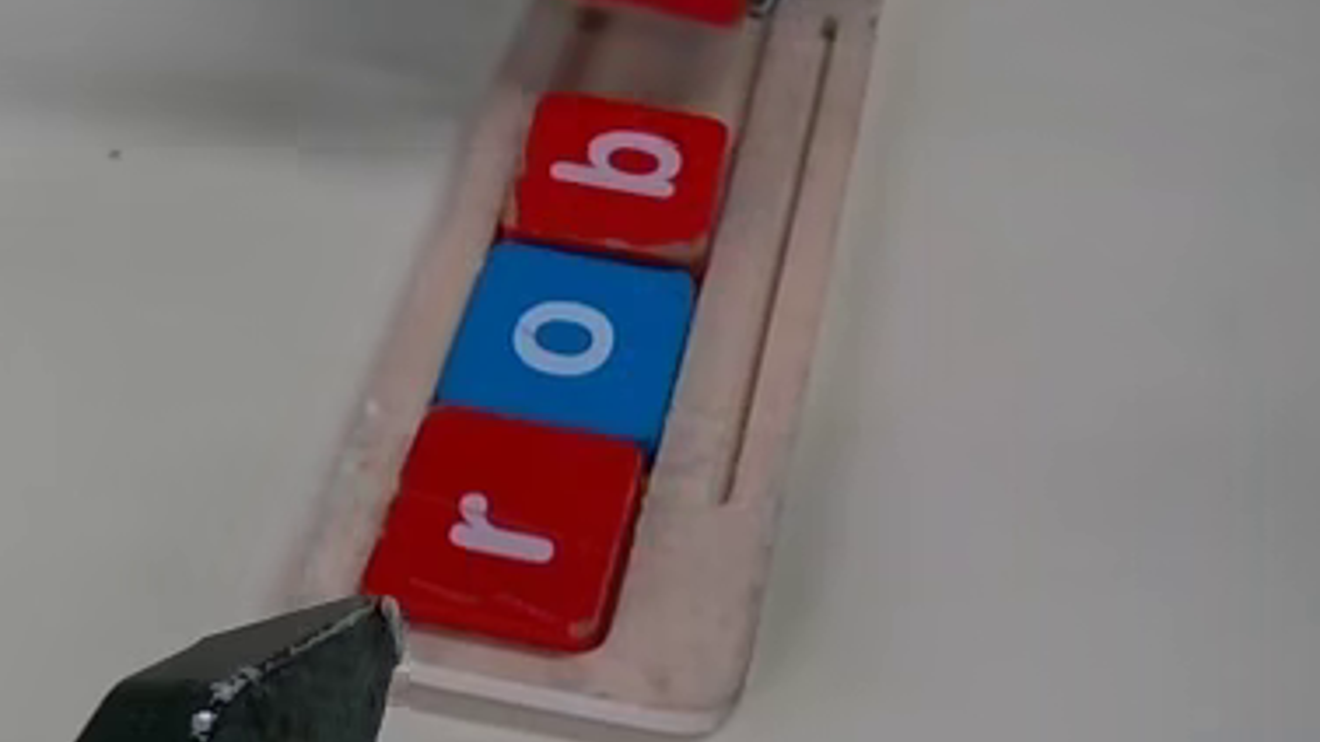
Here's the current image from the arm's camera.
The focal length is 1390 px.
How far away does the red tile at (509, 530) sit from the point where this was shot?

7.0 in or so.

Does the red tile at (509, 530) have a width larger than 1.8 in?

No

